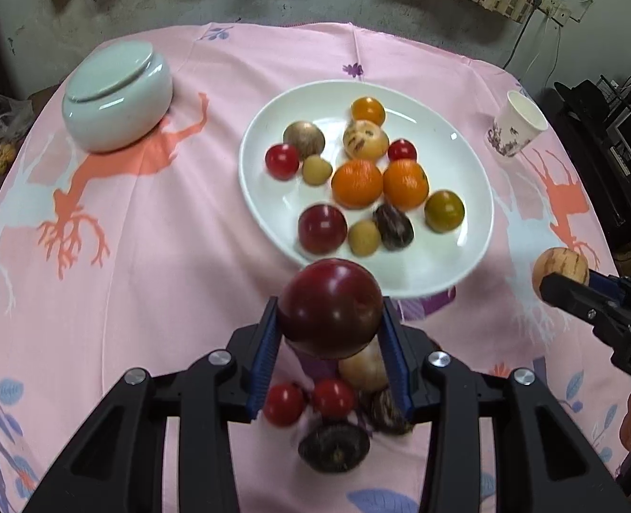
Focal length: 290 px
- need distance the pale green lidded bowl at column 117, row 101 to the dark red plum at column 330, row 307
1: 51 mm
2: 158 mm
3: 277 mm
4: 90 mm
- 3
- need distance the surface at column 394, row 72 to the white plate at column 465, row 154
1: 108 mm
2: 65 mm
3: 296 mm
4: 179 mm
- 4
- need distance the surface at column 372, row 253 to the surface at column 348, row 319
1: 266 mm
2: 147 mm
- 2
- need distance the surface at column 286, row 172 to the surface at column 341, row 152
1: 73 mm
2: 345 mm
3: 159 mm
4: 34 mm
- 1
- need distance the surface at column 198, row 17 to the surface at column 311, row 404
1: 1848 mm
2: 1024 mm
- 2
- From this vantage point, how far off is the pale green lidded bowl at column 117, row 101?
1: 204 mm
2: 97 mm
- 1
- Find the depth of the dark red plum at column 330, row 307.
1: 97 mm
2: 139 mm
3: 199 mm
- 1
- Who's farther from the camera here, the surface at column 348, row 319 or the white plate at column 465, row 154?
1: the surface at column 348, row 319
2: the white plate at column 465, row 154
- 2
